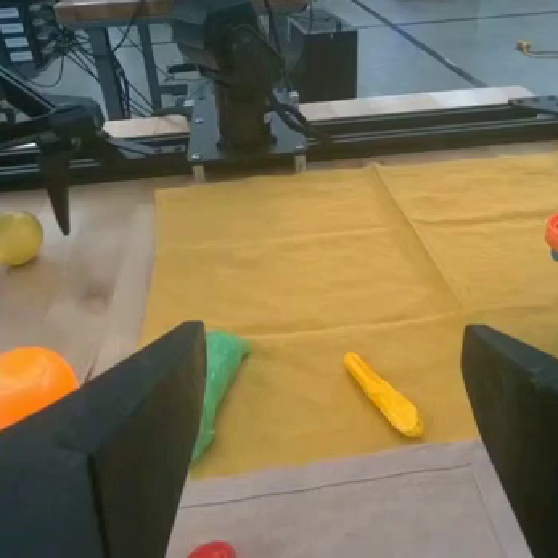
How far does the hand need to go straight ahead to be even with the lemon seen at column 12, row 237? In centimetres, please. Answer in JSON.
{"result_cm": 29.3}
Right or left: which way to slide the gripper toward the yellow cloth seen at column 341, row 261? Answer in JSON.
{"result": "right"}
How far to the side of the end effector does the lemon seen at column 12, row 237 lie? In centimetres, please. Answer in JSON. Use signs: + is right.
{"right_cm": -22.9}
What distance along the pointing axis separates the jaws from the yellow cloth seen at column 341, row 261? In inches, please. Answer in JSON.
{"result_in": 11.3}
